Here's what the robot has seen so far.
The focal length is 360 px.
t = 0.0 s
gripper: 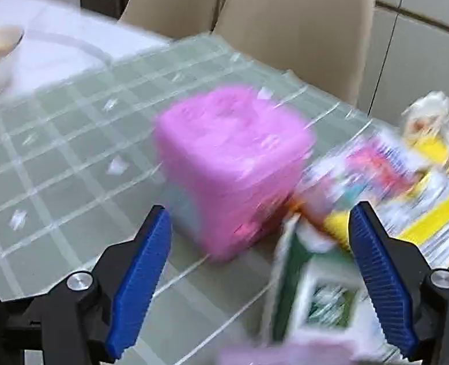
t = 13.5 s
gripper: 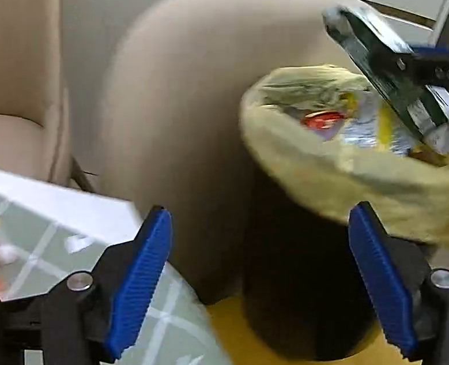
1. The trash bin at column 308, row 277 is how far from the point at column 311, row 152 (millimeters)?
141
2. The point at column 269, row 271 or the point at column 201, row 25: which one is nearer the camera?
point at column 201, row 25
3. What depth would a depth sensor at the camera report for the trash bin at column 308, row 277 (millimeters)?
300
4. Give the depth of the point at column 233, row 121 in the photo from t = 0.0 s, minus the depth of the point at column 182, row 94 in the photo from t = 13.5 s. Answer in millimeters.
-85
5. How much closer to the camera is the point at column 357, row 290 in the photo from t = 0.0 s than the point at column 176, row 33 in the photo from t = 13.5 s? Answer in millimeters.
89
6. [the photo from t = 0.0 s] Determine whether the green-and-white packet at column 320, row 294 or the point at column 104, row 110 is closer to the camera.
green-and-white packet at column 320, row 294
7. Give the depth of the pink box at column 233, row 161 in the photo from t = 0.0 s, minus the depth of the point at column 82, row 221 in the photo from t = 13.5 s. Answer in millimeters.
-52
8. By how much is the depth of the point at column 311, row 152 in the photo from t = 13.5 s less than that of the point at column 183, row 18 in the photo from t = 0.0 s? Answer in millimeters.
860
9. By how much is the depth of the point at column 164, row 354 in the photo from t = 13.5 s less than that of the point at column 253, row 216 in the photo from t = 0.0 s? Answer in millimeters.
27
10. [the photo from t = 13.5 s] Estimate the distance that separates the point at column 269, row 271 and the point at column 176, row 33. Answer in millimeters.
232
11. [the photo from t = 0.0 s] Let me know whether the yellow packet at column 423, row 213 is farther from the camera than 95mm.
yes
